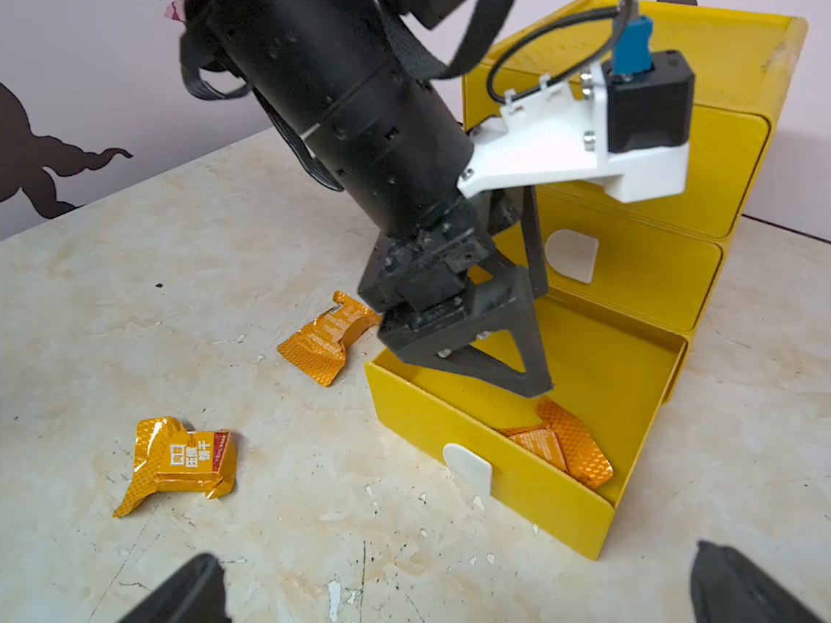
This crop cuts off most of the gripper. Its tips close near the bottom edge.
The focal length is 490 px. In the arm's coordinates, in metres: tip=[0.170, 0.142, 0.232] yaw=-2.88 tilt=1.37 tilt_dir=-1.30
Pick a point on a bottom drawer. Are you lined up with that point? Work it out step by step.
Bottom drawer: pixel (613, 358)
Going straight down, the gripper lands: below the picture
Gap right in the picture ≈ 0.124 m
Gap up in the picture ≈ 0.266 m
Picture right, in the arm's axes = (cos(yaw), sin(yaw)) = (cos(-2.88), sin(-2.88)) = (-0.966, -0.259)
Picture up, in the arm's axes = (-sin(yaw), cos(yaw)) = (0.259, -0.966)
Move = gap right × picture right + gap up × picture up = 0.124 × (-0.966, -0.259) + 0.266 × (0.259, -0.966) = (-0.051, -0.289) m
Goal = tip + move = (0.170, 0.142) + (-0.051, -0.289) = (0.119, -0.147) m
Distance to move = √((-0.051)² + (-0.289)²) = 0.293 m
Lined up (within 0.02 m)? 0.293 ≥ 0.02, so no
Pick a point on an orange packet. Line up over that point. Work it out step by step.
Orange packet: pixel (182, 461)
Going straight down, the gripper lands: below the picture
Gap right in the picture ≈ -0.205 m
Gap up in the picture ≈ 0.158 m
Picture right, in the arm's axes = (cos(yaw), sin(yaw)) = (cos(-2.88), sin(-2.88)) = (-0.966, -0.259)
Picture up, in the arm's axes = (-sin(yaw), cos(yaw)) = (0.259, -0.966)
Move = gap right × picture right + gap up × picture up = -0.205 × (-0.966, -0.259) + 0.158 × (0.259, -0.966) = (0.239, -0.100) m
Goal = tip + move = (0.170, 0.142) + (0.239, -0.100) = (0.409, 0.042) m
Distance to move = √(0.239² + (-0.100)²) = 0.259 m
Lined up before moving (within 0.02 m)? 0.259 ≥ 0.02, so no
